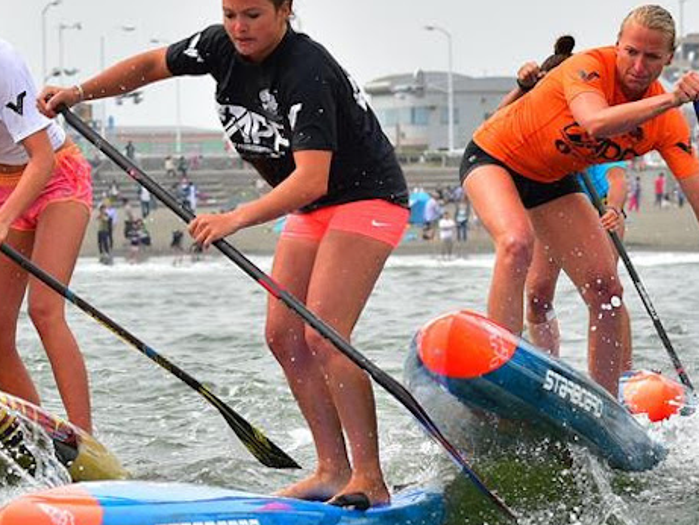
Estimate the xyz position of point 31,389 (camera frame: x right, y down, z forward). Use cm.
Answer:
(-142, 56, 941)

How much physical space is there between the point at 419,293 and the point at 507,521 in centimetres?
2156

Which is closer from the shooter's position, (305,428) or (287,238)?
(287,238)

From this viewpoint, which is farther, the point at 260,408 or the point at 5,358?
the point at 260,408

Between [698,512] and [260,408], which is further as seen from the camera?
[260,408]

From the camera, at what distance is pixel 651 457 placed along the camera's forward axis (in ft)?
32.3

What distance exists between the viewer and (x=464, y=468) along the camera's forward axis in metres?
8.18

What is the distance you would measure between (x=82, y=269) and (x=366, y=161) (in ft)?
111

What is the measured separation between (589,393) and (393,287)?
23.1 m

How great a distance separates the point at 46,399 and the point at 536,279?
4082mm

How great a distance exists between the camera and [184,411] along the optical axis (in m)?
12.7

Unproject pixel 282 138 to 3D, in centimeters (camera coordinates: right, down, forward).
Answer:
(-24, -45, 772)

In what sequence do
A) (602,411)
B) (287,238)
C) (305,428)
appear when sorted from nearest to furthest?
(287,238) → (602,411) → (305,428)

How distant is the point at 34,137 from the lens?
8.58 meters

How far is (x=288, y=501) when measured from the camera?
7343 millimetres

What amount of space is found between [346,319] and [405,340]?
1128 centimetres

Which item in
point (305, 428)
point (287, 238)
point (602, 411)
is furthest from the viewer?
point (305, 428)

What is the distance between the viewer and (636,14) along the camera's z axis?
30.0 ft

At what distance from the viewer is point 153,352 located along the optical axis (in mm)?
9001

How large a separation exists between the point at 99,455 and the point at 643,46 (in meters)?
2.89

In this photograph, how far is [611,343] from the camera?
10167 mm

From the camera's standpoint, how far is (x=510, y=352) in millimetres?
8676

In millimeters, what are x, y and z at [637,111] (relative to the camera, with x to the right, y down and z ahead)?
(1171, -613, 8562)
